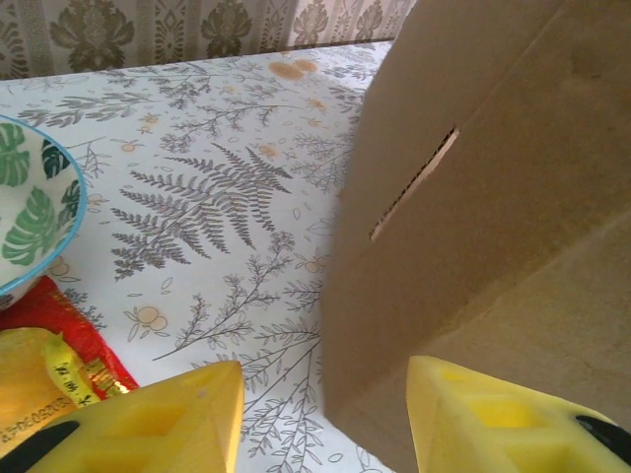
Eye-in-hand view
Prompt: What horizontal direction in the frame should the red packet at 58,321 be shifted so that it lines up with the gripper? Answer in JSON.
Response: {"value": "right"}

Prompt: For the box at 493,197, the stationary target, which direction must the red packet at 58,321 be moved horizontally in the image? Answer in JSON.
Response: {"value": "right"}

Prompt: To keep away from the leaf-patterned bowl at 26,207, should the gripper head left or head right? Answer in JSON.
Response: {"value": "right"}

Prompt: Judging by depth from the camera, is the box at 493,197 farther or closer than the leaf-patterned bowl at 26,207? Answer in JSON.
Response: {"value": "closer"}

